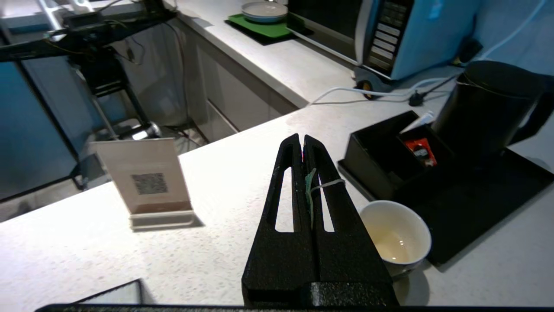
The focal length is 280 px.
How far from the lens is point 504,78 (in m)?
0.450

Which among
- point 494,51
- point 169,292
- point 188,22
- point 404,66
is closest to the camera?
point 169,292

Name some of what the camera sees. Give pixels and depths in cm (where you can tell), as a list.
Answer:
- green paper tag (309, 191)
- white string (329, 183)
- white cup (396, 236): 37.7 cm

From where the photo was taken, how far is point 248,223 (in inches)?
17.91

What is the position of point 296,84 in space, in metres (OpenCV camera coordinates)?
(0.051, -0.212, 0.792)

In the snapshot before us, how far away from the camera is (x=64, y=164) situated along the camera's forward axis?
1616 millimetres

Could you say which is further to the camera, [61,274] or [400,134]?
[400,134]

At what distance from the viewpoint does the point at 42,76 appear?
1371mm

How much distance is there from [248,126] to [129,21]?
0.657 metres

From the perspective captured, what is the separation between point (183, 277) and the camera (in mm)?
390

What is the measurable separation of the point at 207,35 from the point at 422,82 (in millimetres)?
796

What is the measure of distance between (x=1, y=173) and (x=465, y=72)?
79.72 inches

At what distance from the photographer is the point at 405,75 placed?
2.563 ft

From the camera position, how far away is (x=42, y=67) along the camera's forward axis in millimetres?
1351

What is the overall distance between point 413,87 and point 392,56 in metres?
0.099

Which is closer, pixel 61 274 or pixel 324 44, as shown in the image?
pixel 61 274

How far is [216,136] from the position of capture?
5.275ft

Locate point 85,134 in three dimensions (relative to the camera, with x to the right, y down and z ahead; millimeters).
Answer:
(-1119, -147, 1627)
